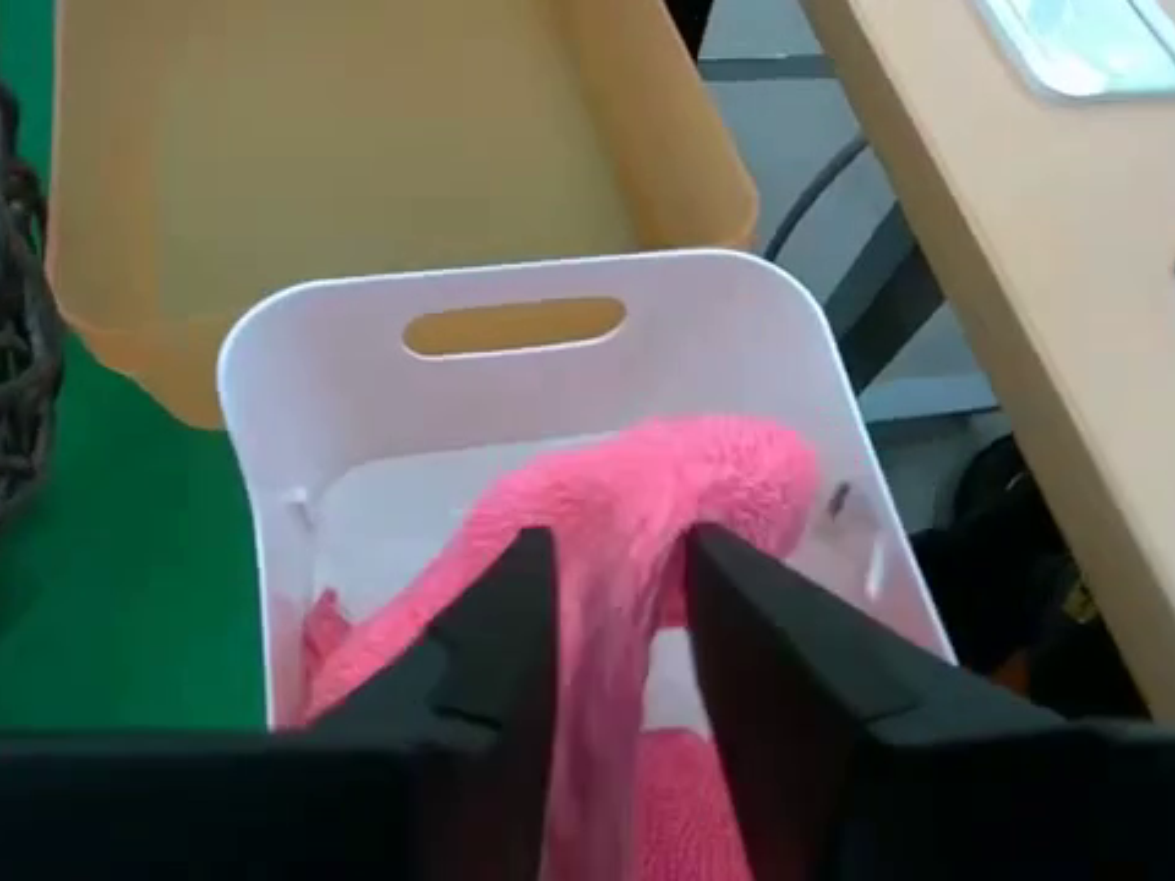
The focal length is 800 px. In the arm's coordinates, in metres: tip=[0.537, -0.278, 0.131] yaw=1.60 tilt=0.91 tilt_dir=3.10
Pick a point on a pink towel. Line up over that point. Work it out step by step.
Pink towel: pixel (613, 500)
Going straight down, the gripper lands at: (610, 572)
Offset right in the image ≈ 0.000 m
Offset up in the image ≈ 0.011 m
Image right, in the arm's axes = (cos(yaw), sin(yaw)) = (cos(1.60), sin(1.60)) = (-0.029, 1.000)
Image up, in the arm's axes = (-sin(yaw), cos(yaw)) = (-1.000, -0.029)
Move = offset right × image right + offset up × image up = 0.000 × (-0.029, 1.000) + 0.011 × (-1.000, -0.029) = (-0.011, 0.000) m
Goal = tip + move = (0.537, -0.278) + (-0.011, 0.000) = (0.526, -0.278) m
Distance to move = √((-0.011)² + 0.000²) = 0.011 m
Already lined up (within 0.02 m)? 0.011 < 0.02, so yes
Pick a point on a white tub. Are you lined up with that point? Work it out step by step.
White tub: pixel (346, 368)
Going straight down, the gripper lands at: (610, 572)
Offset right in the image ≈ -0.053 m
Offset up in the image ≈ 0.079 m
Image right, in the arm's axes = (cos(yaw), sin(yaw)) = (cos(1.60), sin(1.60)) = (-0.029, 1.000)
Image up, in the arm's axes = (-sin(yaw), cos(yaw)) = (-1.000, -0.029)
Move = offset right × image right + offset up × image up = -0.053 × (-0.029, 1.000) + 0.079 × (-1.000, -0.029) = (-0.077, -0.055) m
Goal = tip + move = (0.537, -0.278) + (-0.077, -0.055) = (0.460, -0.333) m
Distance to move = √((-0.077)² + (-0.055)²) = 0.095 m
Lined up (within 0.02 m)? 0.095 ≥ 0.02, so no
